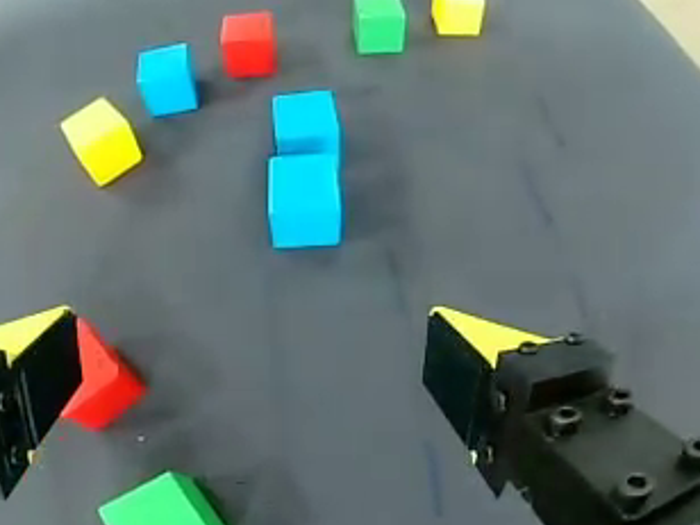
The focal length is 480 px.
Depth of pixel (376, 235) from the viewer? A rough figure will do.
22 centimeters
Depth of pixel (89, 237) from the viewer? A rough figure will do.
22 centimeters
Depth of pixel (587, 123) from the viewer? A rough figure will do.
26 centimeters
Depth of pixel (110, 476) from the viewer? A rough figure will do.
16 centimeters
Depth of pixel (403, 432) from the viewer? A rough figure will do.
18 centimeters
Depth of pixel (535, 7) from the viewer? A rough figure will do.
32 centimeters
